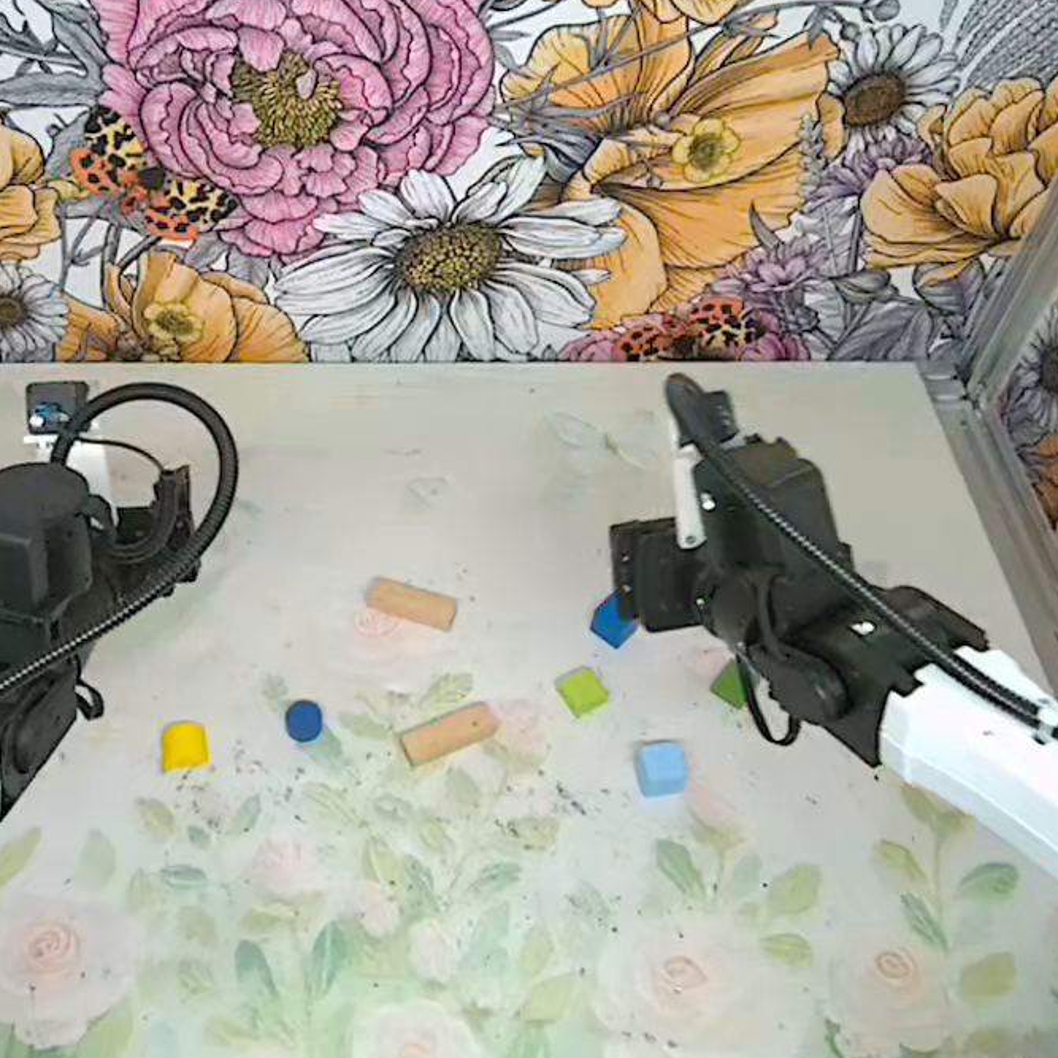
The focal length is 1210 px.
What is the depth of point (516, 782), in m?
0.95
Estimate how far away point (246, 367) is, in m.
1.24
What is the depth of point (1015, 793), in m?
0.53
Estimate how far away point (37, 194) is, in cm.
109.7
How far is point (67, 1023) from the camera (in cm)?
83.1
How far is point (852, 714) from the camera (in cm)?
59.3
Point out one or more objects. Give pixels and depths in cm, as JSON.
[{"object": "yellow wooden block", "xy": [184, 744], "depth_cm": 96.0}]
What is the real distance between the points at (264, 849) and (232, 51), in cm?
64.2
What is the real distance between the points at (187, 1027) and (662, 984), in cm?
33.4
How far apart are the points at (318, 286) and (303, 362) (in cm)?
9.8
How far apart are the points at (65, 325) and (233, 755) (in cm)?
49.7
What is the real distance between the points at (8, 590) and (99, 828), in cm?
36.7
